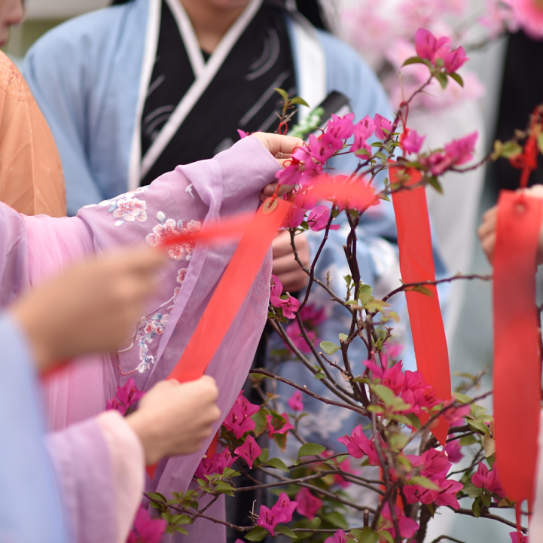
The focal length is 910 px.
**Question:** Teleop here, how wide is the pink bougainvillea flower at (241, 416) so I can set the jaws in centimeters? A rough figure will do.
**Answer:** 4

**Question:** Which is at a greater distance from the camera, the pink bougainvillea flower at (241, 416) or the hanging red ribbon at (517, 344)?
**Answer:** pink bougainvillea flower

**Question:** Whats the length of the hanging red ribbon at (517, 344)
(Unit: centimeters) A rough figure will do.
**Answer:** 30

